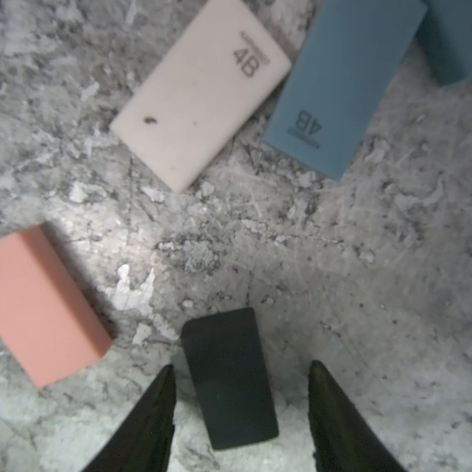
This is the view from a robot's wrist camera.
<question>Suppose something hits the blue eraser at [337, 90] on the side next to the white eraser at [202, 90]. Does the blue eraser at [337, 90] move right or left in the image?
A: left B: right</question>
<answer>B: right</answer>
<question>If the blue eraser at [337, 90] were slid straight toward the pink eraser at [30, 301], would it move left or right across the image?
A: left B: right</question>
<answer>A: left</answer>
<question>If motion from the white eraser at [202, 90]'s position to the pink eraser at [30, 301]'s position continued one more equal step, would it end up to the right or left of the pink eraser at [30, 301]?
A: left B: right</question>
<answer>A: left</answer>
